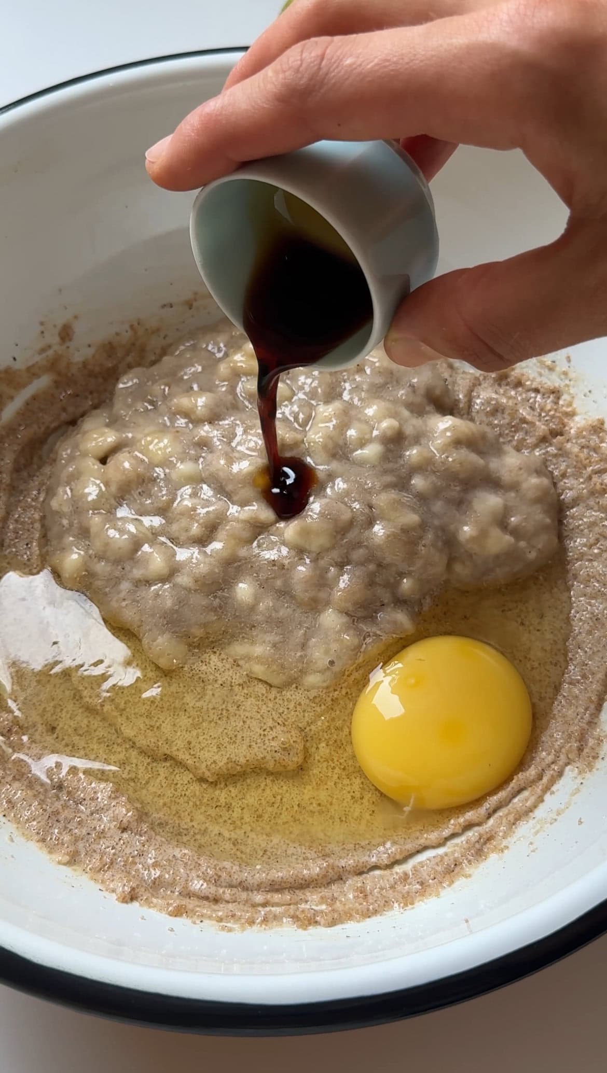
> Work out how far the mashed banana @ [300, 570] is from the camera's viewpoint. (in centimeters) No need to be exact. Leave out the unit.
26
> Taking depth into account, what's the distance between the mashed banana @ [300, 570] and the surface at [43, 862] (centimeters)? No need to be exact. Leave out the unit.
8
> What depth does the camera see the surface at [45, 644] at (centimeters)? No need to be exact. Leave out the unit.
27
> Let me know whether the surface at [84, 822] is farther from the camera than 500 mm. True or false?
false
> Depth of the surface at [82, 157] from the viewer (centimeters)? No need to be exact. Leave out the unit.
28
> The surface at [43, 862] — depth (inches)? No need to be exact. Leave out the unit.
9
